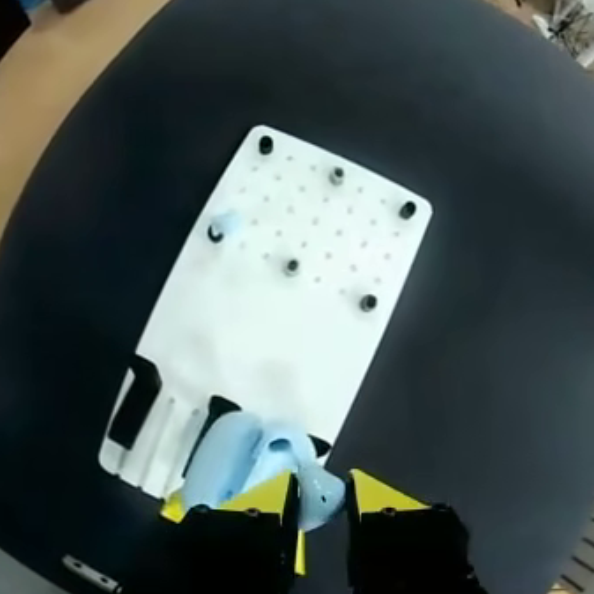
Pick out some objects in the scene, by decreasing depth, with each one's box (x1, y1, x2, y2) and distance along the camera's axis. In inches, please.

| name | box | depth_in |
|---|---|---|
| white pegboard | [100, 127, 432, 497] | 10.4 |
| light blue plastic object | [208, 210, 241, 238] | 10.1 |
| light blue plastic object | [182, 411, 345, 531] | 5.1 |

